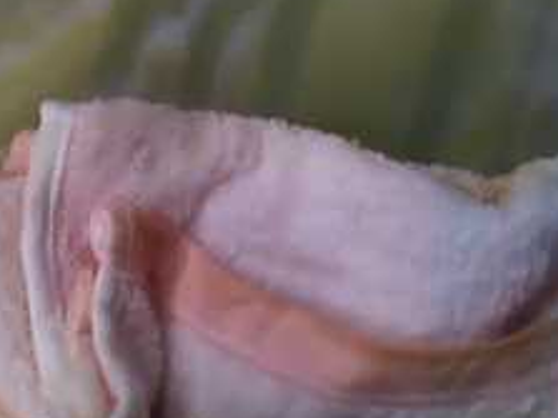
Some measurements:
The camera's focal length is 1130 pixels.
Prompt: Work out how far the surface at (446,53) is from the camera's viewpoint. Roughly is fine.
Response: 0.29 meters

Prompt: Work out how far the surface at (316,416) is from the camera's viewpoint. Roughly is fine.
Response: 0.20 meters

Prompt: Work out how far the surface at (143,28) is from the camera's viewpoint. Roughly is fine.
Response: 0.28 meters

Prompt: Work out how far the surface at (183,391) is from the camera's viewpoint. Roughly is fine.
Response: 0.20 meters

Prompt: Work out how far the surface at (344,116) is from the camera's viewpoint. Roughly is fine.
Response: 0.29 meters

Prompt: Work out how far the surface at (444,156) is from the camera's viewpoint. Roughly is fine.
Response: 0.29 meters

